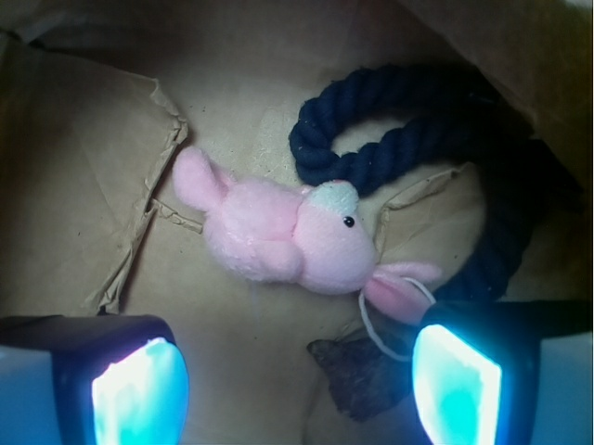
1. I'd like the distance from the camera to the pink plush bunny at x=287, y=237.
10.2 cm
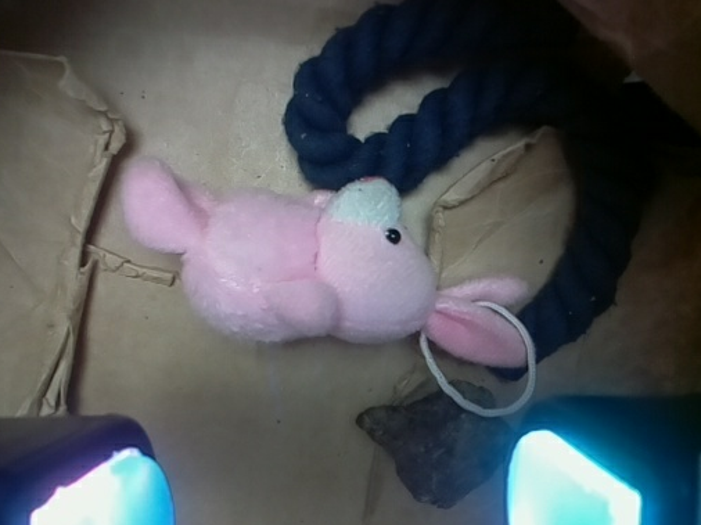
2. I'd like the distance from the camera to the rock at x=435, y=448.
11.4 cm
